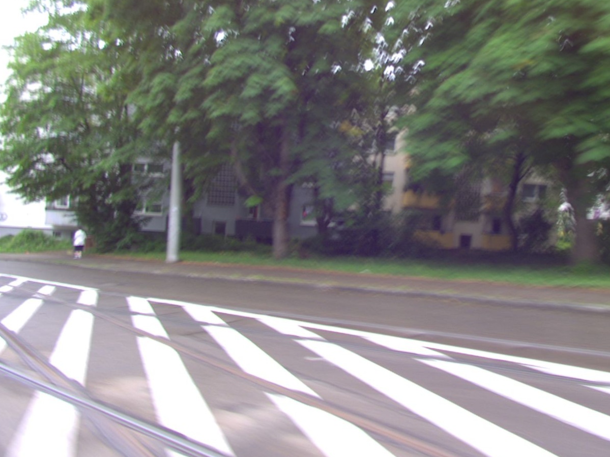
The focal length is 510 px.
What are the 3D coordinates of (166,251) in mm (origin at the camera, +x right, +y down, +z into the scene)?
(-7275, 1166, 28218)

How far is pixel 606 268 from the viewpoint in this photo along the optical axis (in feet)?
50.4

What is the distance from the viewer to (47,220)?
1468 inches

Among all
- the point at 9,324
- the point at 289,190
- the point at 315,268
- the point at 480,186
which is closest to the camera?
the point at 9,324

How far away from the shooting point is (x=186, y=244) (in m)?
28.6

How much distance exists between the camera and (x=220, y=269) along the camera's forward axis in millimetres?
20595

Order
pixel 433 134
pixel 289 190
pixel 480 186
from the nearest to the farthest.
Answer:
pixel 433 134 → pixel 289 190 → pixel 480 186

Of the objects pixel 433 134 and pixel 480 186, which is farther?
pixel 480 186

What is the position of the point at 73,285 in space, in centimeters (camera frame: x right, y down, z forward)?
(-656, 158, 1553)

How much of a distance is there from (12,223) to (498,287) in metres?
36.2

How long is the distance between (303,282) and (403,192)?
75.0 ft

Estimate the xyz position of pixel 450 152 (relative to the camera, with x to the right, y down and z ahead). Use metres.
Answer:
(4.09, -2.07, 13.80)

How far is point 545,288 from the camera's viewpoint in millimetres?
12189

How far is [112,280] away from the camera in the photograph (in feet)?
57.1

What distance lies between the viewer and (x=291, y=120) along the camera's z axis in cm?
1914

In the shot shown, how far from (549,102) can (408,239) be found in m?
18.2

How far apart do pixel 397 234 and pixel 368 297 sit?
1595 centimetres

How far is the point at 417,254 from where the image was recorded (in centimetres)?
2621

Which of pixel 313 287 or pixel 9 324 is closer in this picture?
pixel 9 324

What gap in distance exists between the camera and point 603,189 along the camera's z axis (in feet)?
51.9

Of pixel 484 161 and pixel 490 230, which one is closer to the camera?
pixel 484 161

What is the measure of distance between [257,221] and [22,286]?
78.7ft

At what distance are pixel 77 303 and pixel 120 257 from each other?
1761 centimetres
